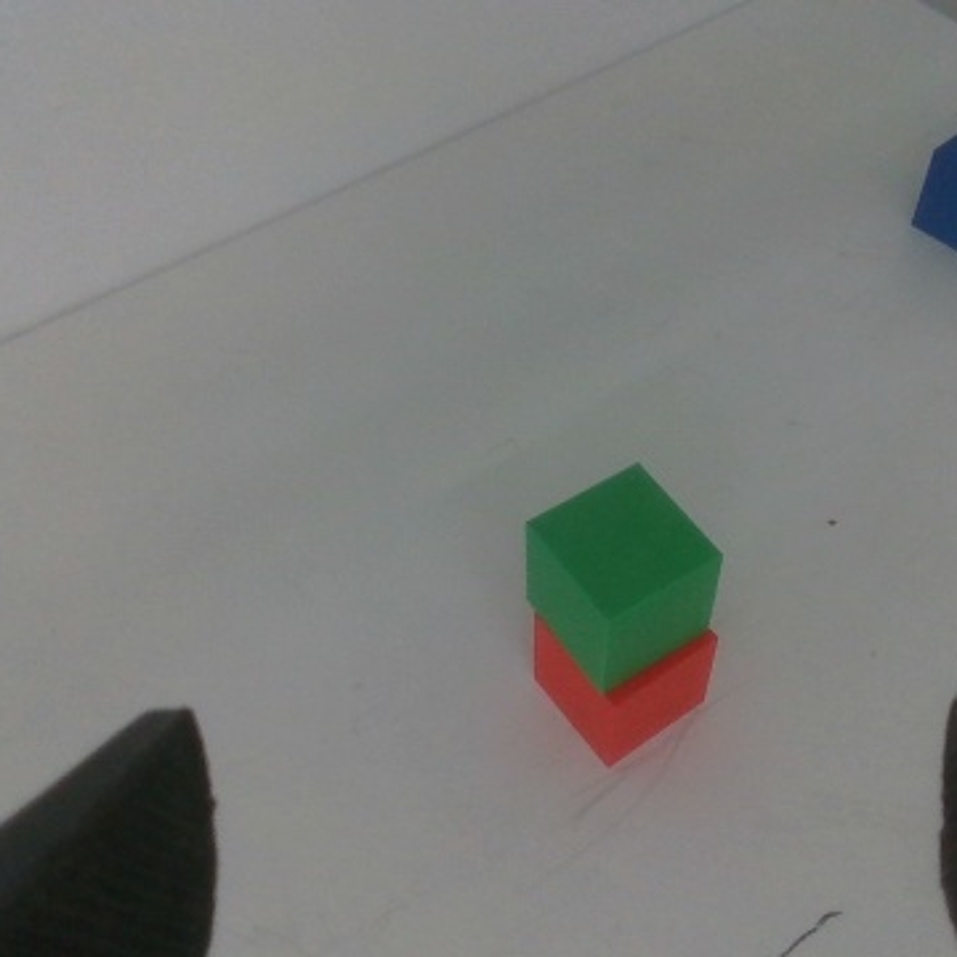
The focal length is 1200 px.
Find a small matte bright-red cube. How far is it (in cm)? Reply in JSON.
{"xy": [620, 716], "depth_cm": 44.6}
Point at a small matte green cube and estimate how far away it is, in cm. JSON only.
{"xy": [620, 559], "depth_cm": 40.6}
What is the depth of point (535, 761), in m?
0.48
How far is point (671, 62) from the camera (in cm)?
78.3
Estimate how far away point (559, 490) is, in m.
0.57
